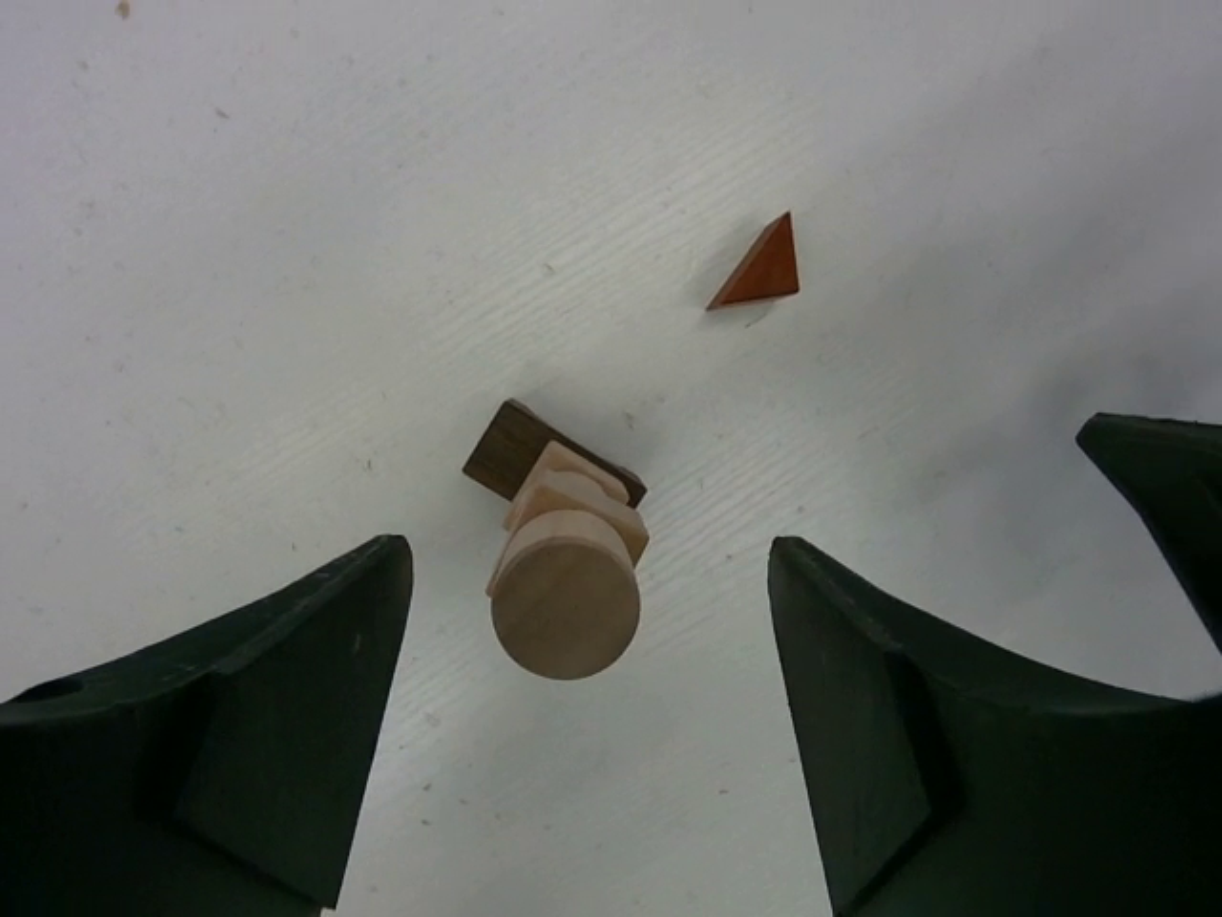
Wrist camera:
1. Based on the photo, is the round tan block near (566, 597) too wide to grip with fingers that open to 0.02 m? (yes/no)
Yes.
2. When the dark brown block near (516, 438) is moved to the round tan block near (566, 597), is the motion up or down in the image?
Down.
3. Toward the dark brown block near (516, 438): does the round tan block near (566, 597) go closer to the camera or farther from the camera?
Farther.
